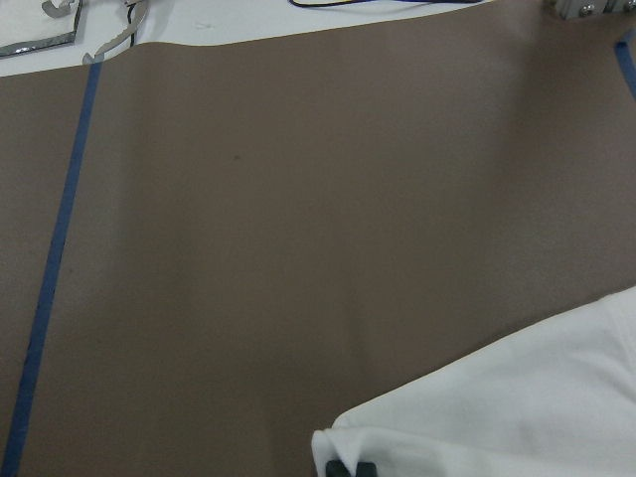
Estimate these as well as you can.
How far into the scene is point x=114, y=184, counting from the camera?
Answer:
~324 millimeters
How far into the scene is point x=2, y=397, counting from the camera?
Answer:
~264 millimeters
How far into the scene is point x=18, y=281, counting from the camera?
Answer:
~297 millimeters
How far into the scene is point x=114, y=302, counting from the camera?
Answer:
~283 millimeters
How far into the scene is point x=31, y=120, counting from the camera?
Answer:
~362 millimeters
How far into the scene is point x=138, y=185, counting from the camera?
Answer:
~322 millimeters
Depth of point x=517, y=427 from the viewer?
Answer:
~226 millimeters
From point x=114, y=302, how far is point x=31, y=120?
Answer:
~184 millimeters
